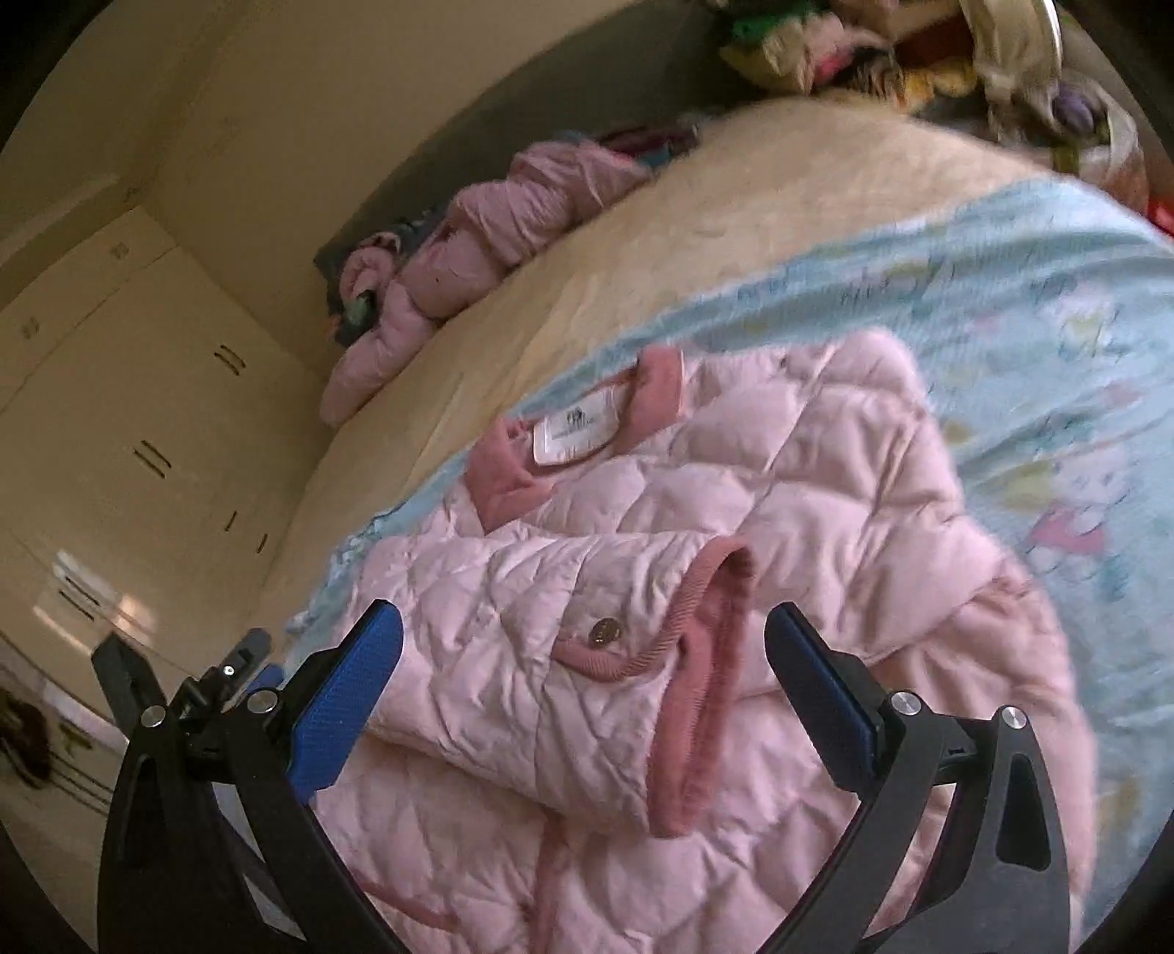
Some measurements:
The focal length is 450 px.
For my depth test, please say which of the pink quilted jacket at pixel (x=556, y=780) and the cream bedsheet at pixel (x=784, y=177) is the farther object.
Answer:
the cream bedsheet
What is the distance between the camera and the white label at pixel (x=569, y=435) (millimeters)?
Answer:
approximately 422 millimeters
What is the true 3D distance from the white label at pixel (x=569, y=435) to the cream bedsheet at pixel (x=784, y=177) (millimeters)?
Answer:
approximately 608 millimeters
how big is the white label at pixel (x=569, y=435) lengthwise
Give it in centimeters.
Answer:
approximately 9.1 centimeters
